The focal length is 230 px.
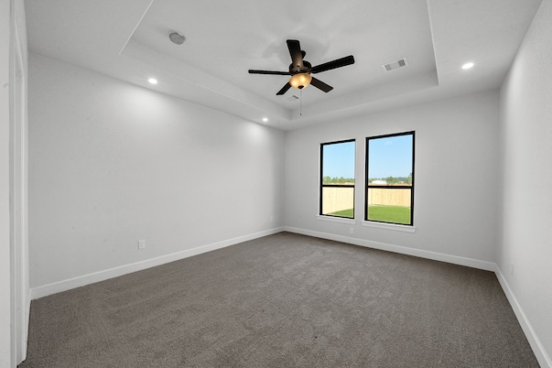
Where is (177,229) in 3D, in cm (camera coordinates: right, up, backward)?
(-163, -75, -384)

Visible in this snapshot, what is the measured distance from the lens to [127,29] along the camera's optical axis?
2225 millimetres

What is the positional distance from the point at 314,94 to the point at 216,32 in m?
2.19

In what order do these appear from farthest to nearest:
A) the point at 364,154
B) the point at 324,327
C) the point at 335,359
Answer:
the point at 364,154 → the point at 324,327 → the point at 335,359

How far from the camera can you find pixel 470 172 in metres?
3.46

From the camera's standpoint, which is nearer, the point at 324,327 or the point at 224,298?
the point at 324,327

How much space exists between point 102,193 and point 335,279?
3.27 m

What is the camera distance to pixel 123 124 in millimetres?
3226

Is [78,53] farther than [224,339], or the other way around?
[78,53]

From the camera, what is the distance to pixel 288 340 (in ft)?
6.10

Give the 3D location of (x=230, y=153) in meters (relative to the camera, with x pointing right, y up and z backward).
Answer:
(-0.91, 0.62, -4.68)

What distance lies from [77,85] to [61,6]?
3.73ft

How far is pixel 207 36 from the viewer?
265cm

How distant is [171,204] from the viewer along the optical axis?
3.78 metres

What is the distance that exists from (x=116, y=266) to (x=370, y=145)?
15.4 feet

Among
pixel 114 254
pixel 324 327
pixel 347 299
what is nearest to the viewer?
pixel 324 327

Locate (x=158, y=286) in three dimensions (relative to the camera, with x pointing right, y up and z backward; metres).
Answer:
(-1.44, -1.26, -2.87)

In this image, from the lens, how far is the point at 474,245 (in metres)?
3.41

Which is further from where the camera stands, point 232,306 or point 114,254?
point 114,254

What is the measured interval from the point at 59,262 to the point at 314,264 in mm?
3266

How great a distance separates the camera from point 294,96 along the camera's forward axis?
14.0ft

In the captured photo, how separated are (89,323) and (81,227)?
128 cm

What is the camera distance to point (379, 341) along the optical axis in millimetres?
1837
